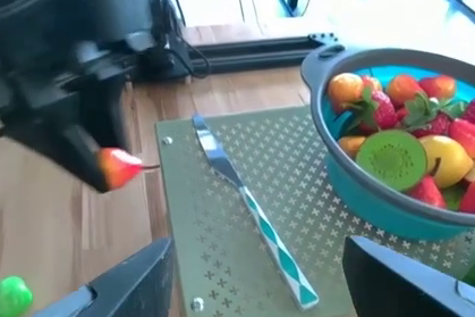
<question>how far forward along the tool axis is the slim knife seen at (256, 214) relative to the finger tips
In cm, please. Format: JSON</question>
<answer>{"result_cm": 18.6}</answer>
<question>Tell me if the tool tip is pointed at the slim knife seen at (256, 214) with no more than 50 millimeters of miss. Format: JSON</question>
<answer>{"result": false}</answer>
